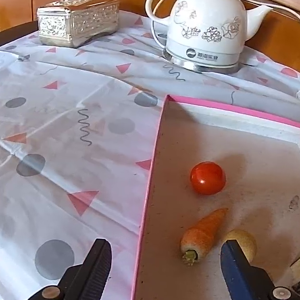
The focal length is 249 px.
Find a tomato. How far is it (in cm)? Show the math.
Pixel: (207, 177)
Opposite edges: (190, 182), (225, 175)
Size in pixels = √((225 - 190)² + (182 - 175)²) = 36 px
Real size ≈ 3.0 cm
Depth = focal length × real size / size in pixels = 249 × 3.0 / 36 = 20.8 cm
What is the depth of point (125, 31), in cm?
52.5
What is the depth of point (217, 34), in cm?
35.8
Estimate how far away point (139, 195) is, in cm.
20.7
